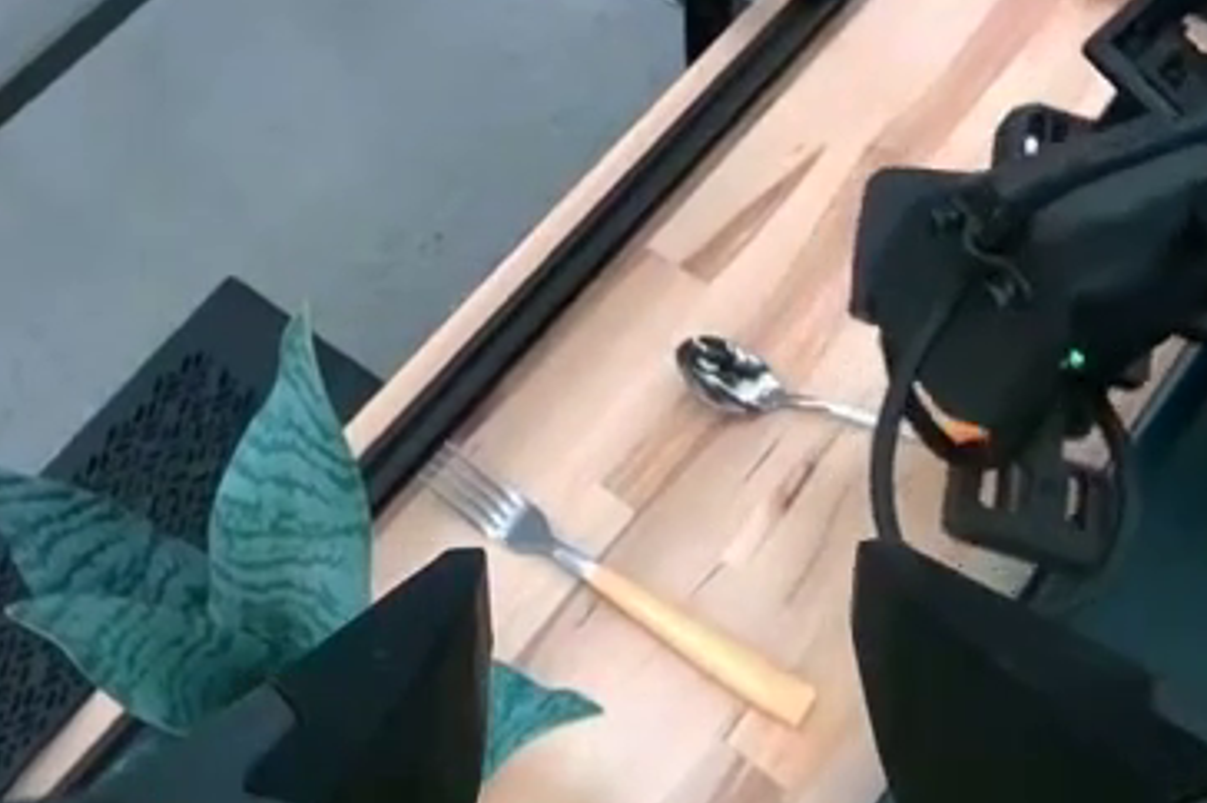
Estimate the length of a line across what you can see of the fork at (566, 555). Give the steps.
True size: about 20.5 cm
Endpoints: (430, 465), (803, 712)
Apparent size = sqrt((803 - 430)^2 + (712 - 465)^2) = 447 px
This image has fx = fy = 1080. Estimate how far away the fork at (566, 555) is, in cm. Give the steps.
Depth = focal length * true size / apparent size = 1080 * 20.5 / 447 = 49.5 cm
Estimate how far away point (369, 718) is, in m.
0.069
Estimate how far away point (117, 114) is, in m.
1.743
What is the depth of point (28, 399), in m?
1.538
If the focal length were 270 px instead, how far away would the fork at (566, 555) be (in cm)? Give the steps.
Depth = focal length * true size / apparent size = 270 * 20.5 / 447 = 12.4 cm
